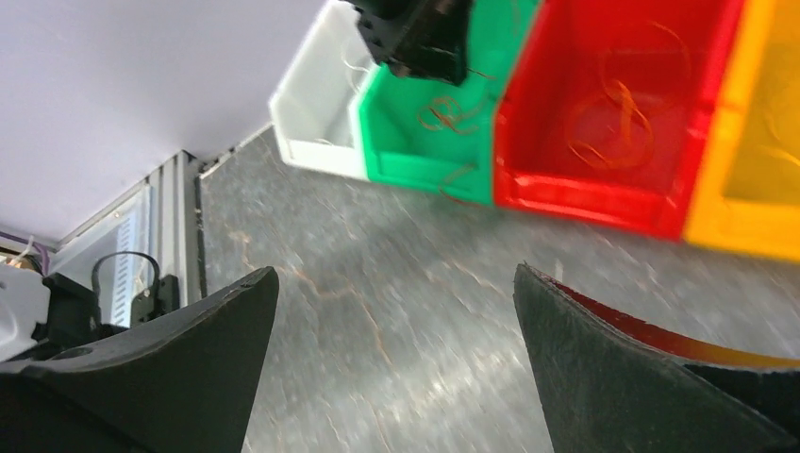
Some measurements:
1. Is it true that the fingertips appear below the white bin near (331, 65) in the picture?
yes
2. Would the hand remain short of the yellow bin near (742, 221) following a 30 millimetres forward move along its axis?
yes
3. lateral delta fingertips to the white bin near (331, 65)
left by 71 millimetres
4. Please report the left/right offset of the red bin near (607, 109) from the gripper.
right by 168 millimetres
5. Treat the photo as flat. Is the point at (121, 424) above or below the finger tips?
below
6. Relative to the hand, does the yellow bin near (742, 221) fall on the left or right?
right
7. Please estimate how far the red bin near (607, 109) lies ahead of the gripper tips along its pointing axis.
196 millimetres
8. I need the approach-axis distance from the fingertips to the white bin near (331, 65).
342 millimetres
